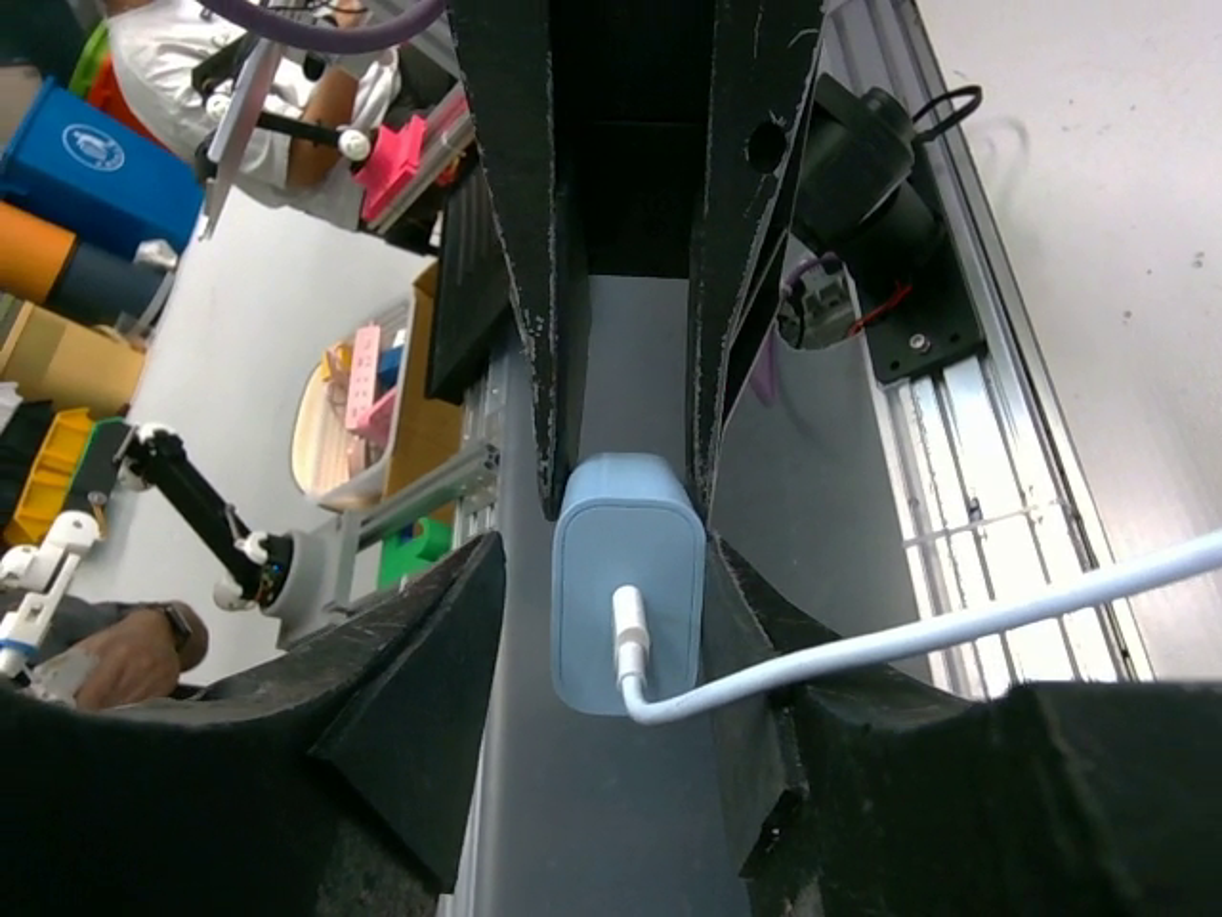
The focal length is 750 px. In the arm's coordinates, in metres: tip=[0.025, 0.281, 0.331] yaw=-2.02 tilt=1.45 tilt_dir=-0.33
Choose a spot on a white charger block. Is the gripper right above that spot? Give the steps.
White charger block: at (631, 530)
Spot straight below the gripper: (1110, 742)
Error right in the image ≈ 0.016 m (measured parallel to the ground, though from here the point appears left of the landing spot)
Error up in the image ≈ -0.003 m
Image right, in the arm's axes = (cos(yaw), sin(yaw)) = (cos(-2.02), sin(-2.02)) = (-0.434, -0.901)
Image up, in the arm's axes = (-sin(yaw), cos(yaw)) = (0.901, -0.434)
Move = error right × image right + error up × image up = 0.016 × (-0.434, -0.901) + (-0.003) × (0.901, -0.434) = (-0.010, -0.013) m
New position = tip + move = (0.025, 0.281) + (-0.010, -0.013) = (0.015, 0.268) m
Length of the move = √((-0.010)² + (-0.013)²) = 0.016 m
Lined up (within 0.02 m)? 0.016 < 0.02, so yes
